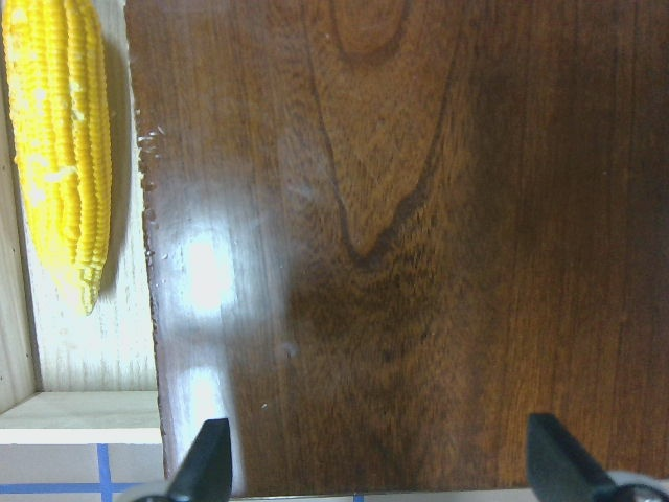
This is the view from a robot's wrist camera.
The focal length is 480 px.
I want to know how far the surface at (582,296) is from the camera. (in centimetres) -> ~22.6 centimetres
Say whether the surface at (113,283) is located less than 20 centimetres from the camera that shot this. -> no
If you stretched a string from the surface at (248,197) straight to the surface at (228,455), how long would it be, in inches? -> ~4.5 inches
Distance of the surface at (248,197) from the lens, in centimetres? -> ~21.9 centimetres
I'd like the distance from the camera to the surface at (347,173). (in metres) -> ~0.218 metres
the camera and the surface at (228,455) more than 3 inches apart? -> yes
